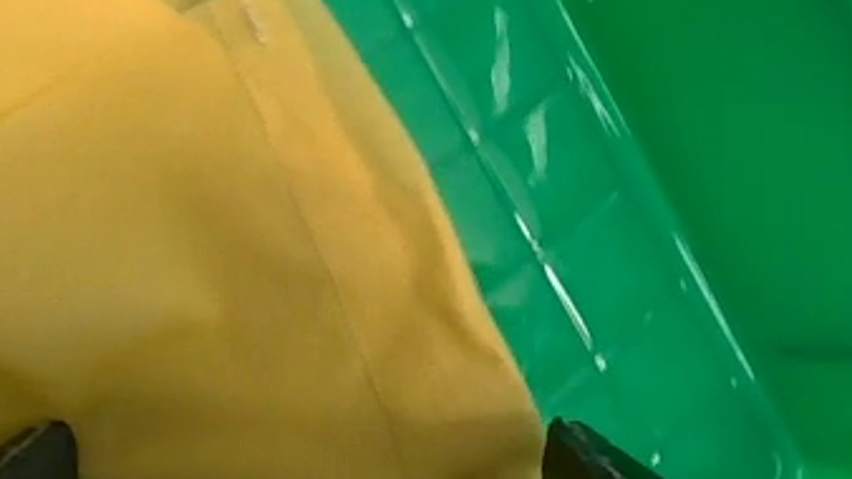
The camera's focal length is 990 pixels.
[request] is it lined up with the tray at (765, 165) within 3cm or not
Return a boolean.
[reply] False
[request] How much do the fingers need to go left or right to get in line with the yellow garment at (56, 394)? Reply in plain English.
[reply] Probably 3.4cm left.
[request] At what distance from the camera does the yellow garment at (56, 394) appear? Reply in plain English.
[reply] Looks like 12.9cm.
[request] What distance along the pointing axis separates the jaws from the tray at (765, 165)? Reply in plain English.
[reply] Still 5.4cm.
